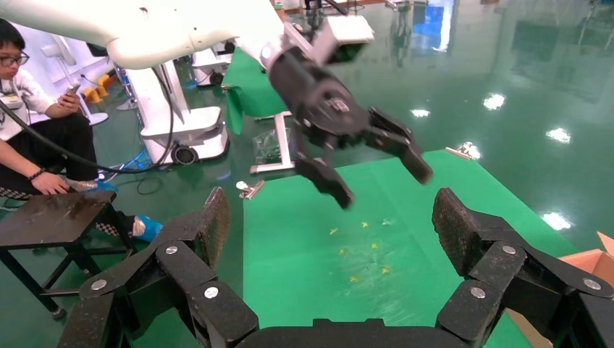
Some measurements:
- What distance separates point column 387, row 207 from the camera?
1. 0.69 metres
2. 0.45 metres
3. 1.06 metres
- 1
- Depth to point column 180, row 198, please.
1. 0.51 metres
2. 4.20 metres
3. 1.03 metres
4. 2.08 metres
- 4
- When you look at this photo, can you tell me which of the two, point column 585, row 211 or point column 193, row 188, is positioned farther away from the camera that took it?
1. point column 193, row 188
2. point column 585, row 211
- 1
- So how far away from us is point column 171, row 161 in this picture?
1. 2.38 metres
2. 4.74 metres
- 1
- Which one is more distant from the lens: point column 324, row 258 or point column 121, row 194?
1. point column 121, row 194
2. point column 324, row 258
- 1
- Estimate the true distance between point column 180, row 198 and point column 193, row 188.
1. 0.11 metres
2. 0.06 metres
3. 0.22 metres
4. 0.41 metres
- 1
